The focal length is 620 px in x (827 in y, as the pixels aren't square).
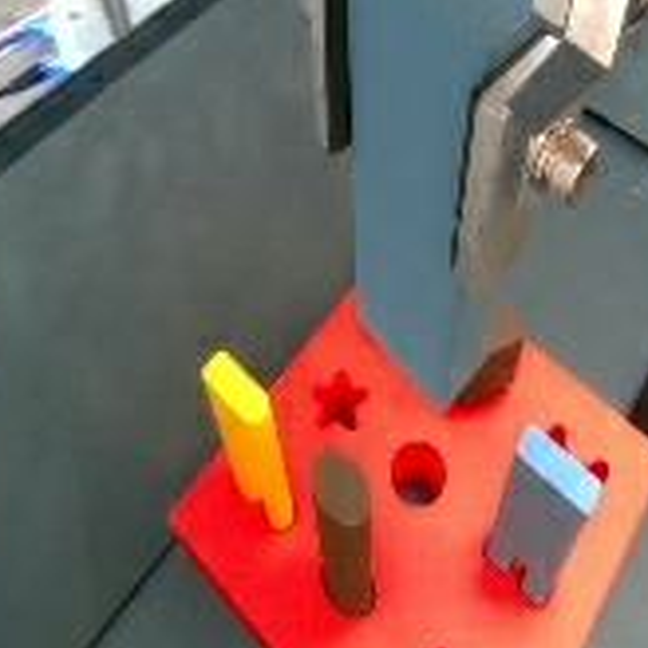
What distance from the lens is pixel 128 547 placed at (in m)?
0.423

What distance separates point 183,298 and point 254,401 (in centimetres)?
14.8

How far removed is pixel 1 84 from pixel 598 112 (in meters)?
0.599

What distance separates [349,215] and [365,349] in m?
0.105

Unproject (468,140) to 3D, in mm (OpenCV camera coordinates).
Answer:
(31, -30, 131)

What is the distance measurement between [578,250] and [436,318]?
0.410m

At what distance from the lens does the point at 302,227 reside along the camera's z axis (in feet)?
1.596

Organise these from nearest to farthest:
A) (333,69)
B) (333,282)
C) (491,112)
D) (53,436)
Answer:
(491,112)
(333,69)
(53,436)
(333,282)

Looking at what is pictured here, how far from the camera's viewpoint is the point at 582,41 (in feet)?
0.331

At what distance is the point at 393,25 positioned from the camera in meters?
0.131

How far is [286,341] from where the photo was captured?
48.2cm

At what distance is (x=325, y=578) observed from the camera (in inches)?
13.79

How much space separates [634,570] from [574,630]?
0.298 ft

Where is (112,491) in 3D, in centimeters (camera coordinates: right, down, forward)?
(-13.7, 8.2, 41.8)

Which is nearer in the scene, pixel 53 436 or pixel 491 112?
pixel 491 112

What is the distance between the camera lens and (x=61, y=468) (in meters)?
0.401

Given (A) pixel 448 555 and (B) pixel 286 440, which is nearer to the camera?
(A) pixel 448 555

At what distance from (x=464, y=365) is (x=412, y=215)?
45mm

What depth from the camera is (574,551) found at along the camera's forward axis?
14.41 inches

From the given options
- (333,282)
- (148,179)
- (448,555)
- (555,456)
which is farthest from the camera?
(333,282)

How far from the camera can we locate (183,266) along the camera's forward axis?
440 mm

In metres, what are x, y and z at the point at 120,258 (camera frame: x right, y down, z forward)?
(-0.133, -0.032, 0.418)

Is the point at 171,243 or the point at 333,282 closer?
the point at 171,243
